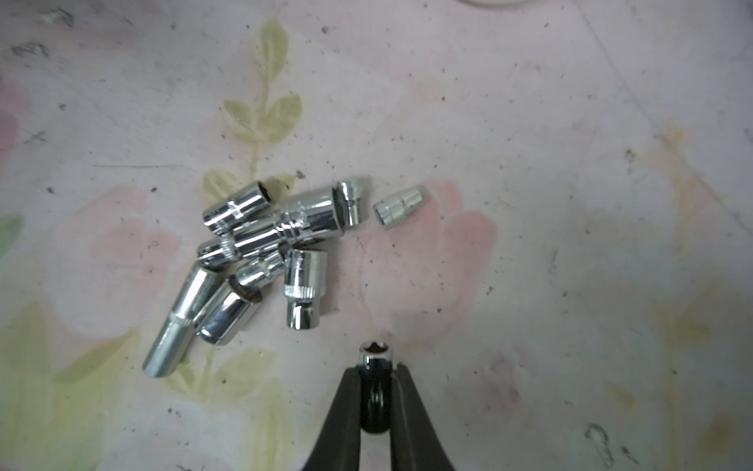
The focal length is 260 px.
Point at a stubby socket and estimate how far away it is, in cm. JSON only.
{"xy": [304, 288], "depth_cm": 10.2}
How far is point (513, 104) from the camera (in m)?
0.12
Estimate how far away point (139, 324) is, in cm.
11.7
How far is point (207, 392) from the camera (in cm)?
11.5
